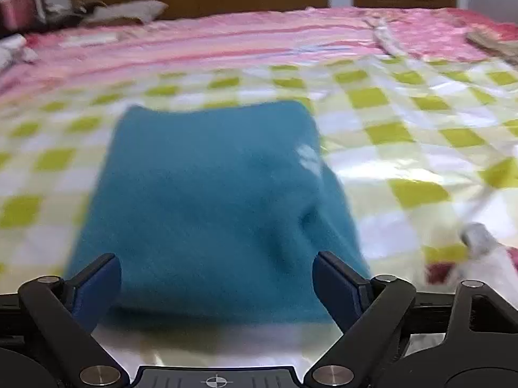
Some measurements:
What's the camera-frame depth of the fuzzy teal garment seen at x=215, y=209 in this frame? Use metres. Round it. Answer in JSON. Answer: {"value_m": 0.29}
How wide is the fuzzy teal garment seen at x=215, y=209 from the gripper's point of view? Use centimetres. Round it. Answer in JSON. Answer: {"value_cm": 20}
